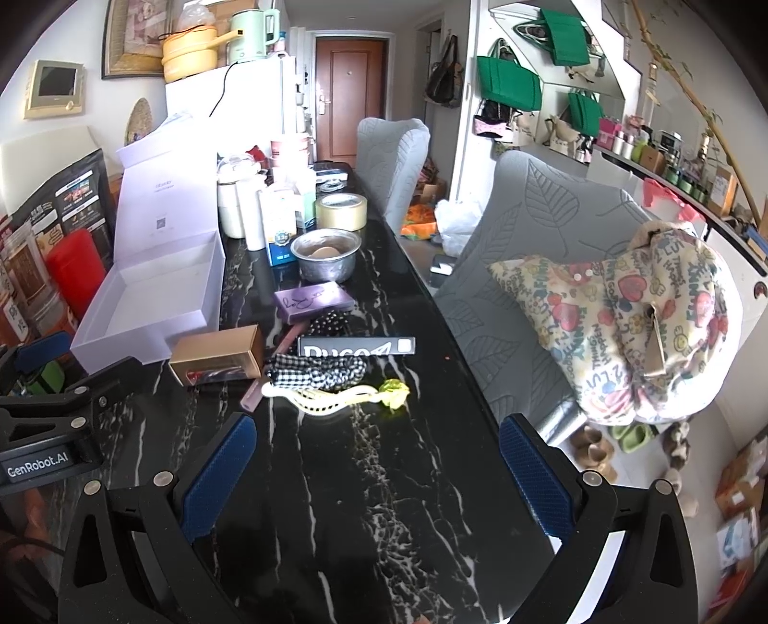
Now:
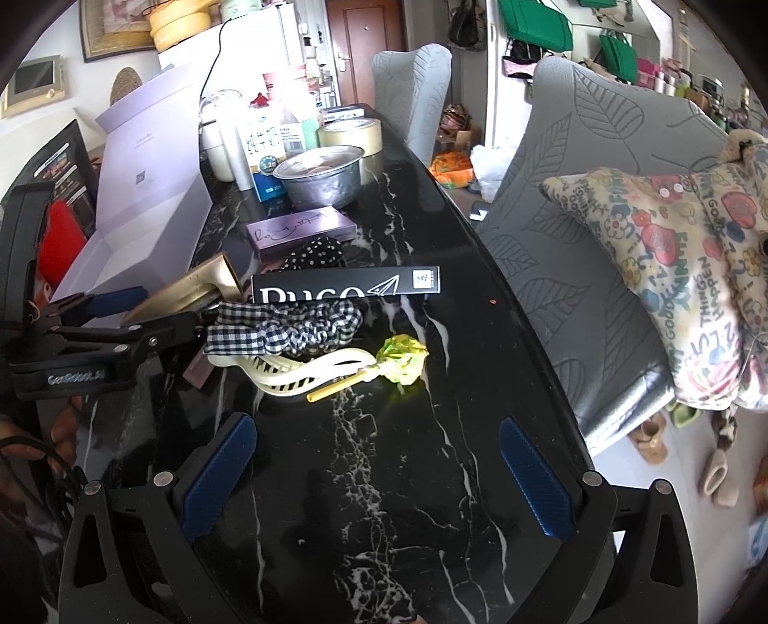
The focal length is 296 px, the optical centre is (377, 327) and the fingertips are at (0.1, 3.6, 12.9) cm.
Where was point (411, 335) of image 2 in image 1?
[397, 378]
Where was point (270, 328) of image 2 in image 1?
[314, 372]
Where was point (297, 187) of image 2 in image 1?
[311, 266]
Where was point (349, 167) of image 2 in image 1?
[351, 254]
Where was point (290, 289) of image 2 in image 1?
[324, 348]
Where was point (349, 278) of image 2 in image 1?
[358, 343]
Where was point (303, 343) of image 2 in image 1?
[333, 382]
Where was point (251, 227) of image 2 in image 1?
[279, 295]
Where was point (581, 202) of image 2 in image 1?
[514, 286]
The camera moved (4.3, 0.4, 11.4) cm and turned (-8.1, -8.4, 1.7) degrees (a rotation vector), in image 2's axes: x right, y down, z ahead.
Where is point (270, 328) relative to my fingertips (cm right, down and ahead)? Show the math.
Same point in image 1: (314, 372)
Lens distortion: small
Corrected for the turn = (314, 372) rotated by (8.1, 8.4, -1.7) degrees = (360, 330)
Parallax in x = 360 - 270 = 90 px
Pixels from centre = 360 - 377 = -17 px
Depth = (focal length × move right - pixels from centre × move ahead) / parallax = (296 × 4.3 - (-17) × 11.4) / 90 = (1272.8 - (-193.8)) / 90 = 1466.6 / 90 = 16.3 cm
Right of the camera ≈ -6.2 cm
Down from the camera ≈ 0.0 cm
Offset = (right, down, depth) - fingertips = (-6.2, 0.0, 16.3) - (0.1, 3.6, 12.9) = (-6.3, -3.6, 3.4) cm
Is that point where the fingertips would close? no
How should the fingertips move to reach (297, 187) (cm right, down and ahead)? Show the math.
Same point in image 1: (311, 266)
Lens distortion: too large to triangulate
Depth by eye ≈ 26.0 cm
Right of the camera ≈ -7.9 cm
Down from the camera ≈ -13.7 cm
Offset = (right, down, depth) - fingertips = (-7.9, -13.7, 26.0) - (0.1, 3.6, 12.9) = (-8.0, -17.3, 13.1) cm
Is that point where the fingertips would close? no
